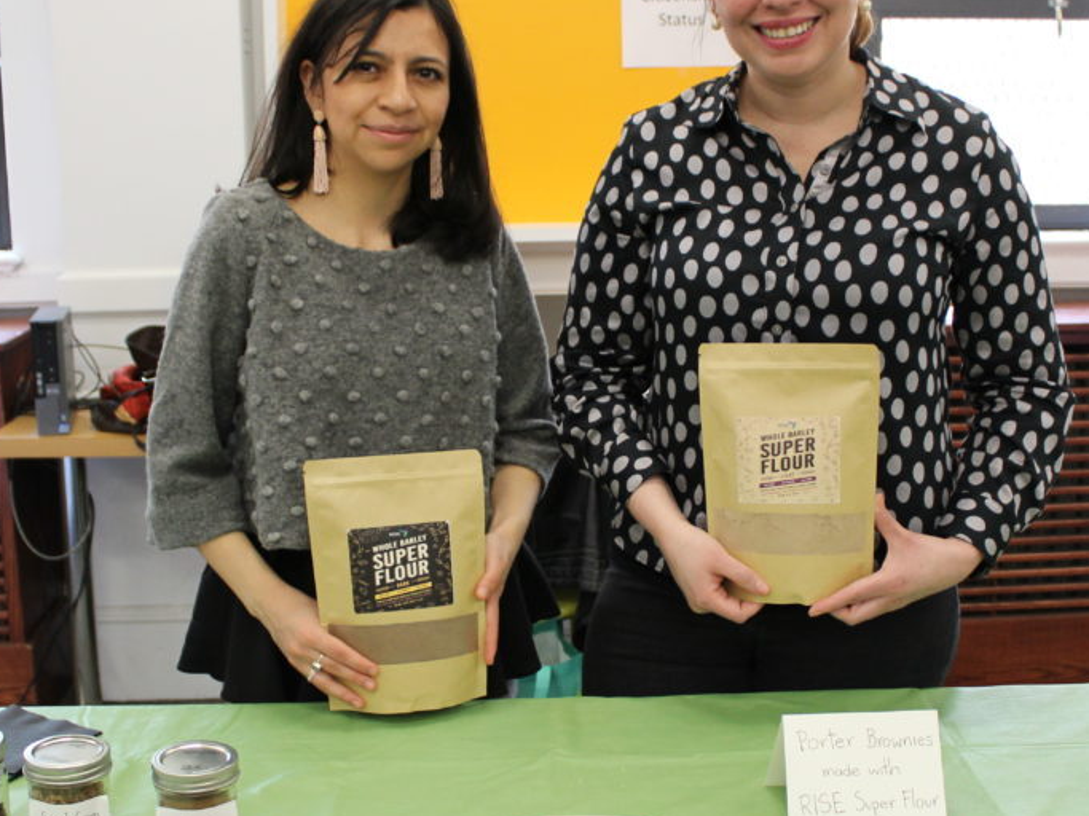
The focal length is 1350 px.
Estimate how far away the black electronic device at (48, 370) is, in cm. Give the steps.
Edge pixels: (48, 305), (55, 434)
True size ≈ 26.2 cm
Size in the image = sqrt((55 - 48)^2 + (434 - 305)^2) = 129 px
Depth = focal length * true size / size in the image = 1350 * 26.2 / 129 = 274.2 cm
